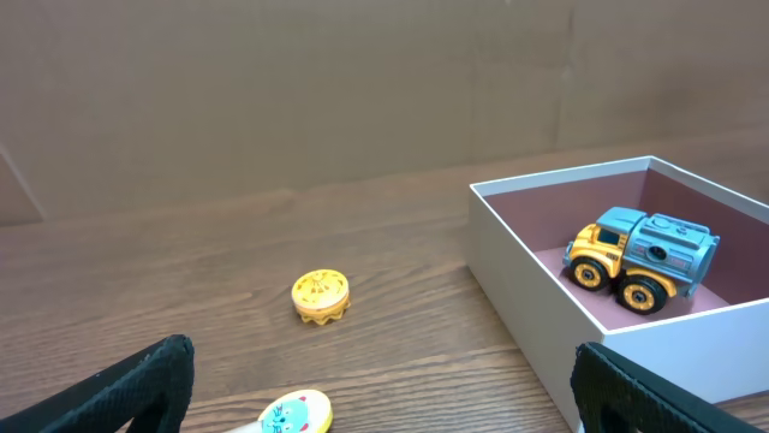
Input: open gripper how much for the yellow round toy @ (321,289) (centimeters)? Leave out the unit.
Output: 4.9
